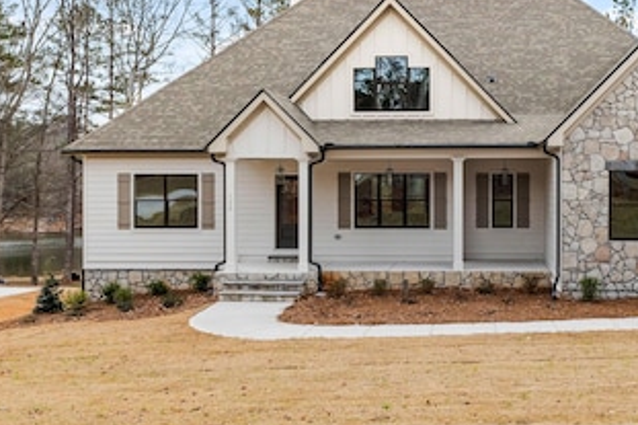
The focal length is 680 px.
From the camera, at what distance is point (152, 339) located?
1180cm

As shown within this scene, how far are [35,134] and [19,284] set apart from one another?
9.06 m

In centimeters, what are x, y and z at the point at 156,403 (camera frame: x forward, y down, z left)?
(798, 208, 171)

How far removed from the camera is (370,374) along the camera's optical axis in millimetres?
8634

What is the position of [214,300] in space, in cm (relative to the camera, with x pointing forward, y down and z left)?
(1536, 188, 214)

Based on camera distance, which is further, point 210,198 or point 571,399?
point 210,198

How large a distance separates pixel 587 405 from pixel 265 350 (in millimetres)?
5080

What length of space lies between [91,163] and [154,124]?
5.64ft

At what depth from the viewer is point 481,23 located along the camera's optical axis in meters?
18.9

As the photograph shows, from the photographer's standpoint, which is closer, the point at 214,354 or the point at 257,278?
the point at 214,354

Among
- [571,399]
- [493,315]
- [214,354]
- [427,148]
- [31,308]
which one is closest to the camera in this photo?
[571,399]

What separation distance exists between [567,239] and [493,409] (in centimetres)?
741

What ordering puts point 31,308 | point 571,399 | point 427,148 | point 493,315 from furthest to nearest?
1. point 31,308
2. point 427,148
3. point 493,315
4. point 571,399

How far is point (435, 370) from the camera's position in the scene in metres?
8.63

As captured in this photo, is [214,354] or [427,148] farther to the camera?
[427,148]

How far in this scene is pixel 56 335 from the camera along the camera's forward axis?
507 inches

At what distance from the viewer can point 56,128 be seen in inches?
1462

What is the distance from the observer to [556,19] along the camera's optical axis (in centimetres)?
1868

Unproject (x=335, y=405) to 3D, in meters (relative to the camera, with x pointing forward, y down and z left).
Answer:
(7.41, 2.05, -0.21)

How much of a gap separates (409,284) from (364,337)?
423cm

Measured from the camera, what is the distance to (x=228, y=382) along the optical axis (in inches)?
342

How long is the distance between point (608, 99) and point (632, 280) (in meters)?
3.74

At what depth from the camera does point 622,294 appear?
42.8ft
